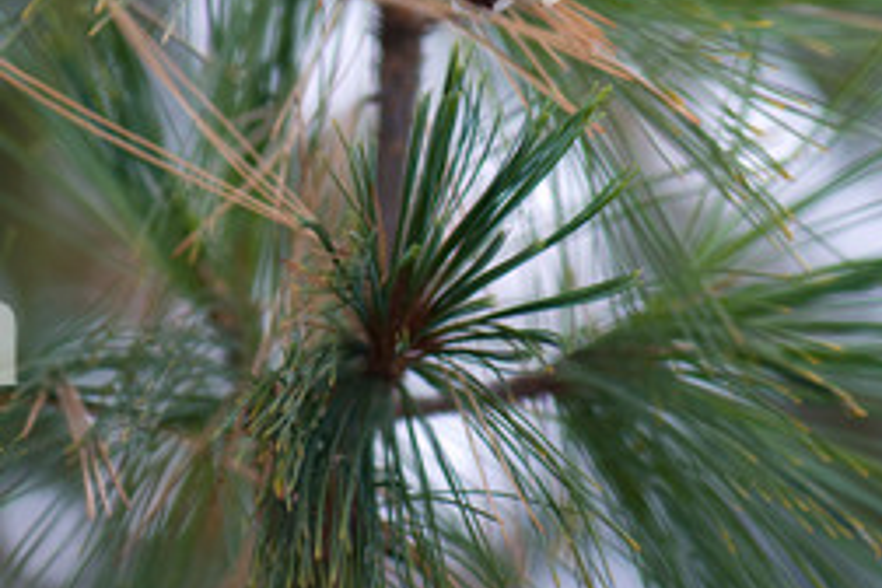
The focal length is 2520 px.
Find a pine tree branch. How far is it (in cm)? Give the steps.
Location: (397, 110)
Edges: (386, 264), (400, 8)
Span in the image = √((400 - 386)² + (264 - 8)²) = 256 px
Physical span ≈ 5.4 cm
Distance from the camera = focal length × physical span / span in the image = 2520 × 5.4 / 256 = 53.2 cm
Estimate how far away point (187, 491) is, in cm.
50.4
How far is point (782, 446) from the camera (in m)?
0.501
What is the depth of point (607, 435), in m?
0.516
